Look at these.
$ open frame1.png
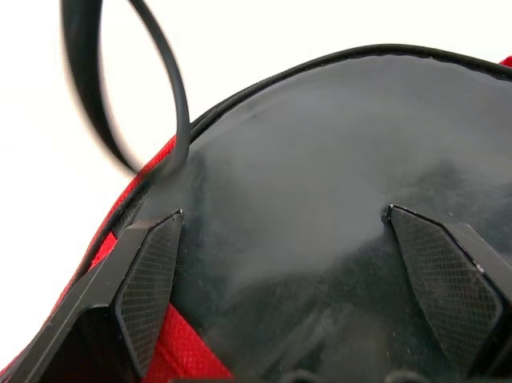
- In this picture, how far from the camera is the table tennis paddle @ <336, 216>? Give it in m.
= 0.105
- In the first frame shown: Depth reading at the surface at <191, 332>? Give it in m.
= 0.082
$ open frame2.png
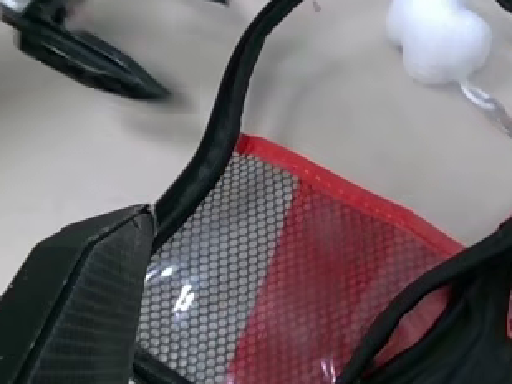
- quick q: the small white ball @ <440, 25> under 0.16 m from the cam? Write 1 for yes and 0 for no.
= 0
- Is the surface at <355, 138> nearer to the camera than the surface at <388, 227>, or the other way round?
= surface at <388, 227>
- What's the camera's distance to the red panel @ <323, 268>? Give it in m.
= 0.282
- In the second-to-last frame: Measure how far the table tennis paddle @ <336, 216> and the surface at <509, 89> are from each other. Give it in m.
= 0.090
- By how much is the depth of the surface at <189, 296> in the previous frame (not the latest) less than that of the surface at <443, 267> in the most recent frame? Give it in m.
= 0.176
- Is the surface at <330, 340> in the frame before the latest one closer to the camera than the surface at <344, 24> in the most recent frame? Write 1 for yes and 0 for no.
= 1
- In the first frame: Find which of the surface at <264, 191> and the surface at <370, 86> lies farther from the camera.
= surface at <370, 86>
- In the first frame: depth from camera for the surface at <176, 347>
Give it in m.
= 0.080
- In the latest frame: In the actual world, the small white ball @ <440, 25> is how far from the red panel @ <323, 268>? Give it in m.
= 0.148
